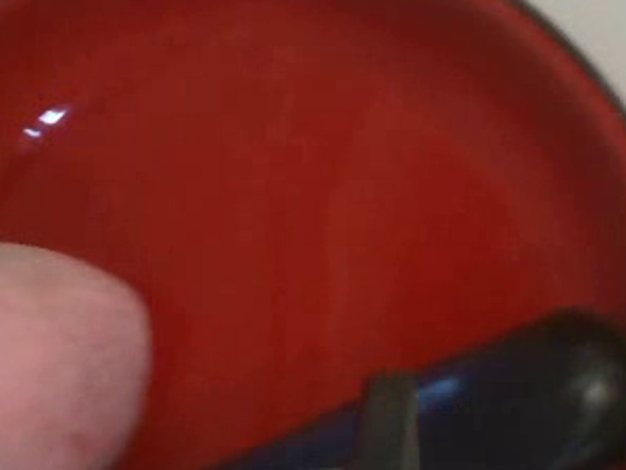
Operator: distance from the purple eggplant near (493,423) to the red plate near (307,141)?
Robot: roughly 100 millimetres
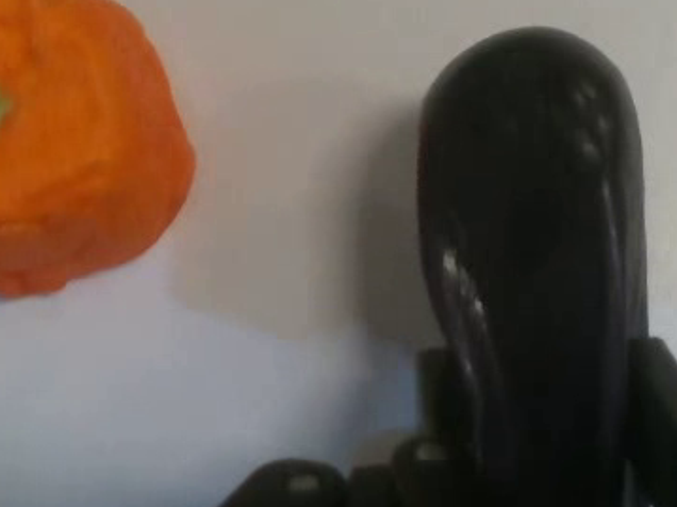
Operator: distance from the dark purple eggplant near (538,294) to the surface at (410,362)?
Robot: roughly 62 millimetres
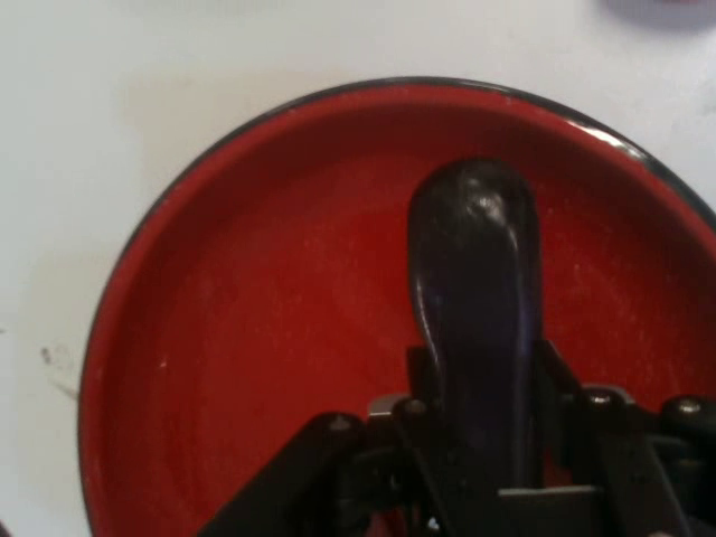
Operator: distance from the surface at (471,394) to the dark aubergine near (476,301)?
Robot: roughly 24 millimetres
